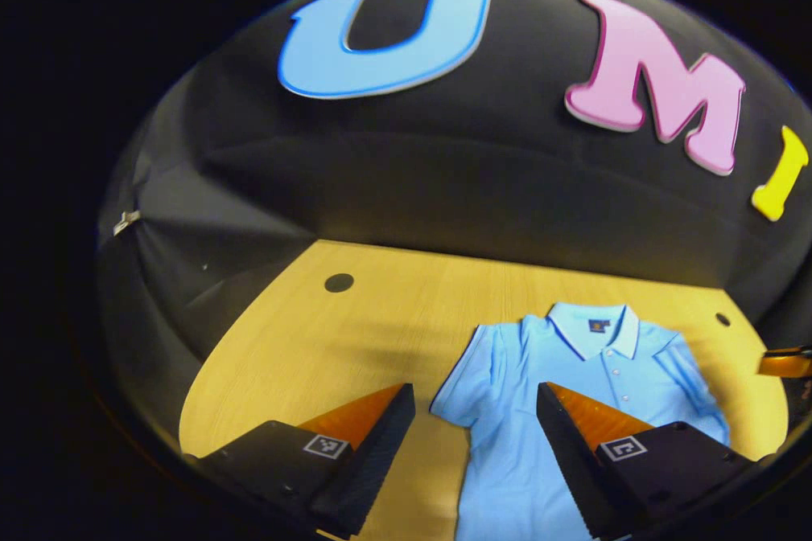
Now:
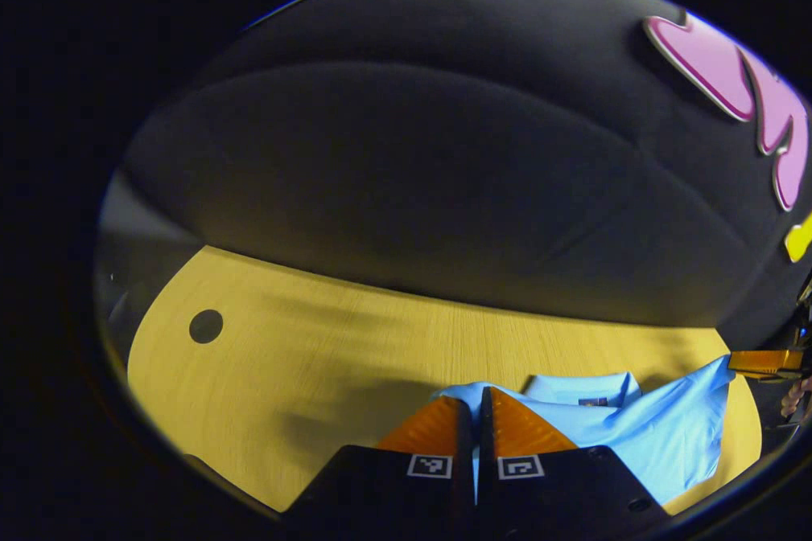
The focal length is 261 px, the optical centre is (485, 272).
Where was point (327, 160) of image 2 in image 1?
[439, 183]
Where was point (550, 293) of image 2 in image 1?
[562, 252]
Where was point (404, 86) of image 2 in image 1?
[473, 151]
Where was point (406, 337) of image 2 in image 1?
[477, 282]
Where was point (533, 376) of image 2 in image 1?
[554, 303]
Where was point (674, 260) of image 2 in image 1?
[635, 222]
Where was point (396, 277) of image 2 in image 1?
[470, 248]
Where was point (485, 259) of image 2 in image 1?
[519, 230]
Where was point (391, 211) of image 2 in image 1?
[470, 206]
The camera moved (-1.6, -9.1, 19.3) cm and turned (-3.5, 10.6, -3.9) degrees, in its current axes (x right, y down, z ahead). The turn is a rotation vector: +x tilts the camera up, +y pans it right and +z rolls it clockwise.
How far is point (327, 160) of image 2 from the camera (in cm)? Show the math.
In image 1: (439, 183)
Lens distortion: too large to triangulate
Estimated depth ≈ 13.3 cm
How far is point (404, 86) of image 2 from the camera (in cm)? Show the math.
In image 1: (473, 151)
Lens distortion: too large to triangulate
Estimated depth ≈ 9.6 cm
